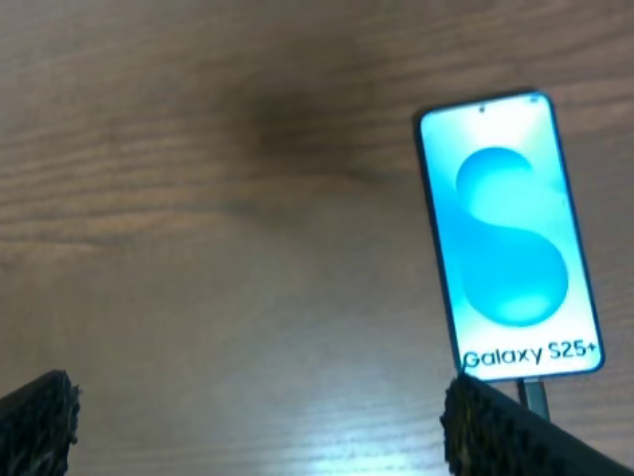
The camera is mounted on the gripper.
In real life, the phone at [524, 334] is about 16 centimetres long.
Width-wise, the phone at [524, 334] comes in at 7 centimetres.
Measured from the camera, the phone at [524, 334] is 23 centimetres away.
